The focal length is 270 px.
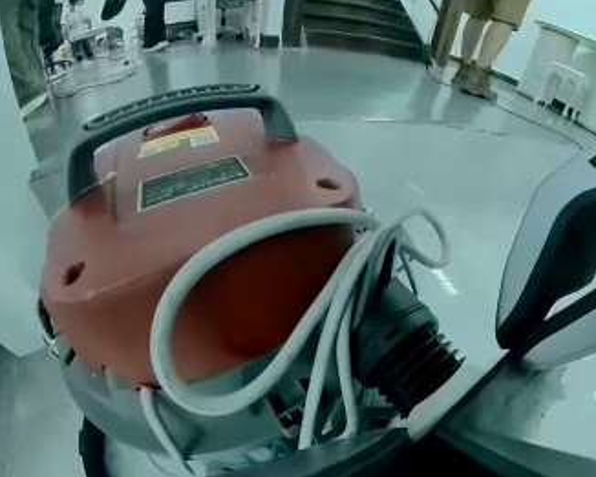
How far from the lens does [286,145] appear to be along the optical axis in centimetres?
20.9

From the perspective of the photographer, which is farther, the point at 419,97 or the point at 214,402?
the point at 419,97

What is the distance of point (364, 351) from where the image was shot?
0.134 metres

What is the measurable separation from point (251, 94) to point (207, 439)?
0.222m

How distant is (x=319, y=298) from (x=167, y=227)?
81mm

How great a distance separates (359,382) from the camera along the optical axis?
0.452 feet

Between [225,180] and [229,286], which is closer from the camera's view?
[229,286]

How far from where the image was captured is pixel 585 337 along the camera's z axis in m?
0.065

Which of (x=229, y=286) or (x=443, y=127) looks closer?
(x=229, y=286)

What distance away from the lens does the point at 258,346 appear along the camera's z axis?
144mm

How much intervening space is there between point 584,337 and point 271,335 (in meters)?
0.151

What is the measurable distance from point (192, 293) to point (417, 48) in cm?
313.5

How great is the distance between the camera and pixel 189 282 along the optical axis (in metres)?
0.108

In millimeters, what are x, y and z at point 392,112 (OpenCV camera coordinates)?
(265, -405, 825)

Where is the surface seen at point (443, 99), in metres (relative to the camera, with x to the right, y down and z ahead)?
(0.591, -0.661, 1.103)

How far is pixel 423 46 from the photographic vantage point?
237.9 cm

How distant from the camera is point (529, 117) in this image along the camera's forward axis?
121.8cm

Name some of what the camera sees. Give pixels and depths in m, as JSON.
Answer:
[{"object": "black ribbed hose connector", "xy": [410, 348], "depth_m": 0.128}]
